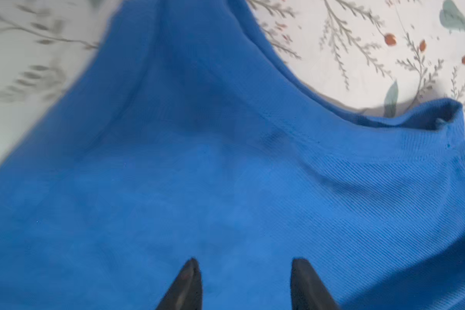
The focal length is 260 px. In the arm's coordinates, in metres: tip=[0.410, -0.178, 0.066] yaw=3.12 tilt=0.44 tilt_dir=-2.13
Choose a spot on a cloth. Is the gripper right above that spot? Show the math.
Cloth: pixel (190, 155)
Where the gripper would land: (227, 217)
Error right in the picture ≈ -0.019 m
Error up in the picture ≈ 0.034 m
Picture right, in the arm's axes = (cos(yaw), sin(yaw)) = (cos(3.12), sin(3.12)) = (-1.000, 0.022)
Picture up, in the arm's axes = (-sin(yaw), cos(yaw)) = (-0.022, -1.000)
Move = error right × picture right + error up × picture up = -0.019 × (-1.000, 0.022) + 0.034 × (-0.022, -1.000) = (0.018, -0.034) m
Goal = tip + move = (0.410, -0.178) + (0.018, -0.034) = (0.428, -0.212) m
Distance to move = √(0.018² + (-0.034)²) = 0.038 m
Lined up (within 0.02 m)? 0.038 ≥ 0.02, so no
